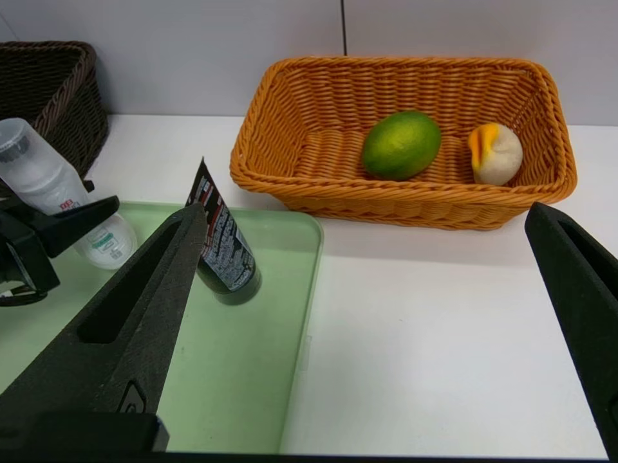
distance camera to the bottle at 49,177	12.3 in
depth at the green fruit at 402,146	15.7 in
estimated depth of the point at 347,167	18.4 in
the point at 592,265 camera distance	3.4 in
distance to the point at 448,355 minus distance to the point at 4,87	-8.7 in
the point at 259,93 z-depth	17.2 in
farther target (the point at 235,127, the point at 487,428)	the point at 235,127
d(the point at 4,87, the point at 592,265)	27.2 in
